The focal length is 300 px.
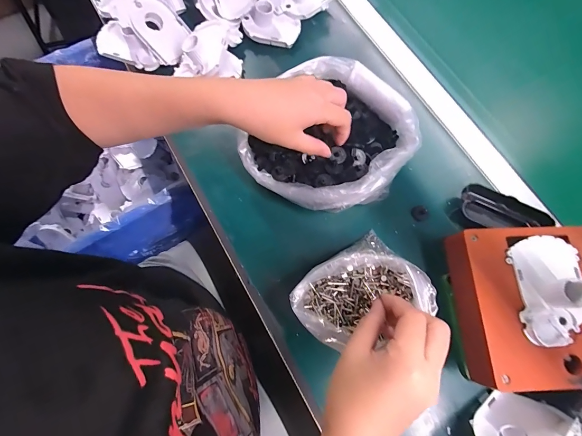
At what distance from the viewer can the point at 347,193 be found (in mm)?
332

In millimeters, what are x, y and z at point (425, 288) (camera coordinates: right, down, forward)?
(116, 61, 262)

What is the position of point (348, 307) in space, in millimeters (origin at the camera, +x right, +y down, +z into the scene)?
(54, 85, 289)

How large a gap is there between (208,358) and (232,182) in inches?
8.16

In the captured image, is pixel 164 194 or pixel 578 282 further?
pixel 164 194

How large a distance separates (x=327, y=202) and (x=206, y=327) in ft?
0.62

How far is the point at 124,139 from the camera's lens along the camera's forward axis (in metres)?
0.31

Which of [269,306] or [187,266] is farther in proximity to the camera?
[187,266]

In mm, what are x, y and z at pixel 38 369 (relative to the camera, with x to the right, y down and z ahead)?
(-138, 83, 166)

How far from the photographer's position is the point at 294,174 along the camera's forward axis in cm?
35.1

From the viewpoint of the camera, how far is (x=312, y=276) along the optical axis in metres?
0.29

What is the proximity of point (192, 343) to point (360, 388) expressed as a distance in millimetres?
165

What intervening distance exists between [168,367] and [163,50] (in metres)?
0.45

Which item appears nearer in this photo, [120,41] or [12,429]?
[12,429]

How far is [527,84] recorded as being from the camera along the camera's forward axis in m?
1.09

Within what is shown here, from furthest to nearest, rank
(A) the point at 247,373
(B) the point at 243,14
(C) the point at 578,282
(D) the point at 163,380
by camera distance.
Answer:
(B) the point at 243,14 > (A) the point at 247,373 > (C) the point at 578,282 > (D) the point at 163,380

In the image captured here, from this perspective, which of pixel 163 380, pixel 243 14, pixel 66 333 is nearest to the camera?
pixel 66 333

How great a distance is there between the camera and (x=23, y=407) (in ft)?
0.52

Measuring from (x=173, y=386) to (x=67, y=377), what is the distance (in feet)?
0.23

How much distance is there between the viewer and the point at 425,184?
420mm

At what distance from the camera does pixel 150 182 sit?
773mm

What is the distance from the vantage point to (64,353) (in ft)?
0.57

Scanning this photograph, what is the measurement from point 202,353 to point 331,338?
13.2 centimetres
